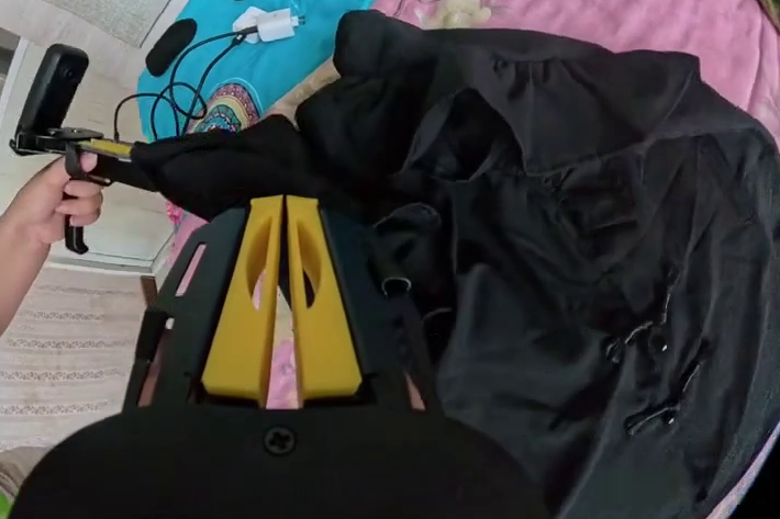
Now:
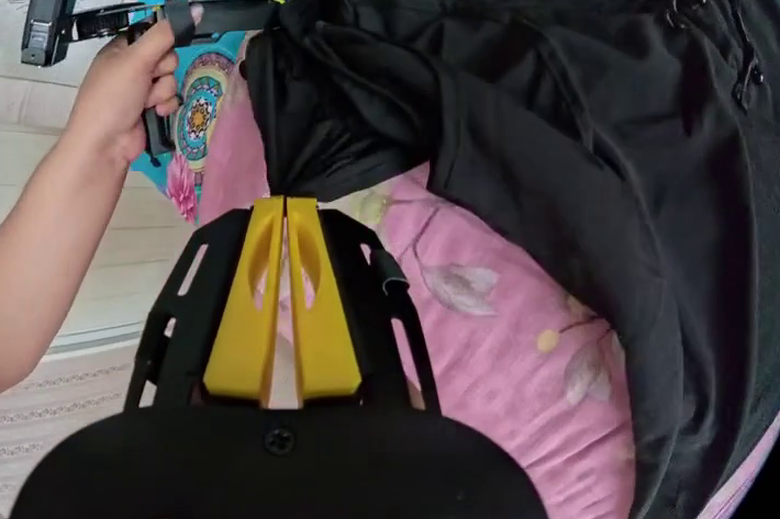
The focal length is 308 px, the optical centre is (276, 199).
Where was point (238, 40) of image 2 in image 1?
[273, 90]
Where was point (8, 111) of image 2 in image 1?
[44, 35]
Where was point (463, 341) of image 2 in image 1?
hidden
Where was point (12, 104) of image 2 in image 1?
[51, 30]
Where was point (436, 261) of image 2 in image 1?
hidden
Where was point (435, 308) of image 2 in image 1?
hidden
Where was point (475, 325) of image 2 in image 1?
hidden
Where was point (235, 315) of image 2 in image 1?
on the gripper
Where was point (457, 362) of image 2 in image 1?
hidden
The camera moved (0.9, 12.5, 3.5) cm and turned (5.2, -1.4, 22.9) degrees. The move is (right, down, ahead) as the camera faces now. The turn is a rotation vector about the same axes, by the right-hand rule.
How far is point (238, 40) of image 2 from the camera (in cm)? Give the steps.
Match in image 1: (273, 90)
Lens distortion: too large to triangulate
Estimated depth ≈ 38.8 cm
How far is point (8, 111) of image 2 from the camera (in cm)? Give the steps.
Match in image 1: (44, 35)
Lens distortion: too large to triangulate
Estimated depth ≈ 61.3 cm
